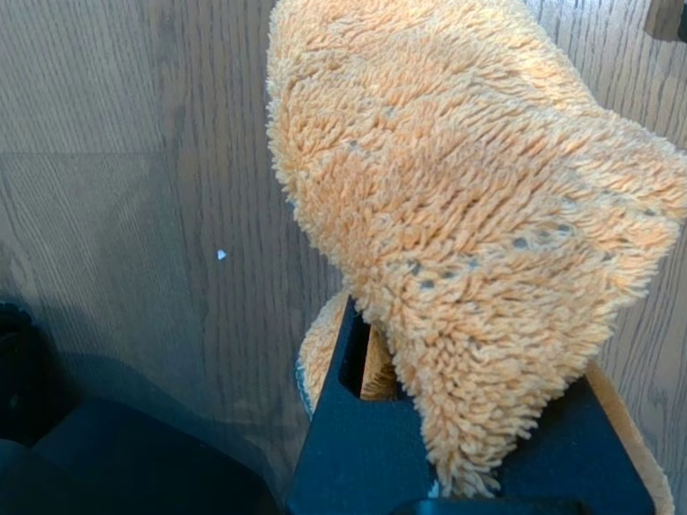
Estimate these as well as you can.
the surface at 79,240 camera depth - 468 mm
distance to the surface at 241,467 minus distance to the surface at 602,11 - 194 mm
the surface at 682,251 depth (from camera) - 424 mm
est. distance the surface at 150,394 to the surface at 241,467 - 107 mm
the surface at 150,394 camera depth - 529 mm
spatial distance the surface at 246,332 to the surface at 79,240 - 148 mm
